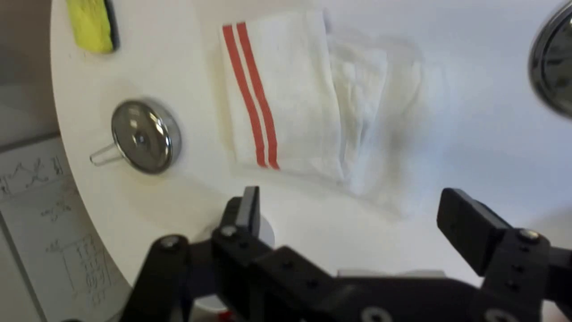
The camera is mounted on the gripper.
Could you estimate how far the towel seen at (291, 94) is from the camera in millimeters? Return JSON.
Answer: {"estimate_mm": 312}
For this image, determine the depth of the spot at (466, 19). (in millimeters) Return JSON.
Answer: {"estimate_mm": 255}
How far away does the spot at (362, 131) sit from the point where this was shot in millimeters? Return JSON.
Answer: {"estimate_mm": 301}
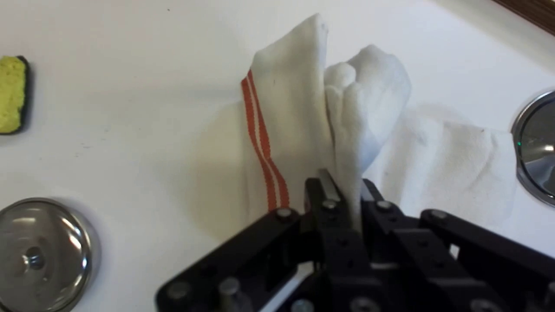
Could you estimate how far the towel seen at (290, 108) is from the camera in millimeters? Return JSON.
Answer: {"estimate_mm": 174}
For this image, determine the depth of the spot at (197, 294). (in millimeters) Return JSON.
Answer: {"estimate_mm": 83}
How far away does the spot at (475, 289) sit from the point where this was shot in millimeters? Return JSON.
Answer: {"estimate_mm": 78}
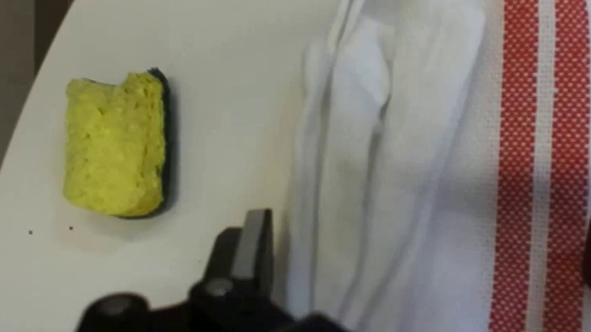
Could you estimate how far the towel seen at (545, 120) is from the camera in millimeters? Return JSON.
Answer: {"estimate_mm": 172}
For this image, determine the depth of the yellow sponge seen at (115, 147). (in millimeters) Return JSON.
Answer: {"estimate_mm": 279}
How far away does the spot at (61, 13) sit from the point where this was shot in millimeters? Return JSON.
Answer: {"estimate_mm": 1495}
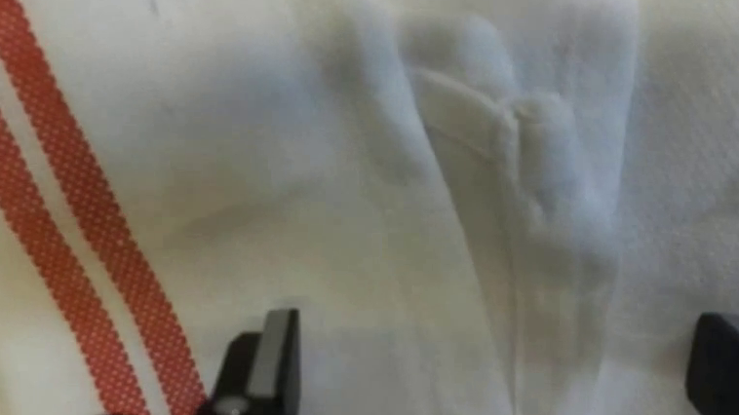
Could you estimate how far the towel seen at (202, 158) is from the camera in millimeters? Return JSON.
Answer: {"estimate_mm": 155}
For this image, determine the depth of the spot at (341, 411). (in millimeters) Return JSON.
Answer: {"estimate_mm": 163}
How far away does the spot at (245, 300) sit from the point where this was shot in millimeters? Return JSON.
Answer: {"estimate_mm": 165}
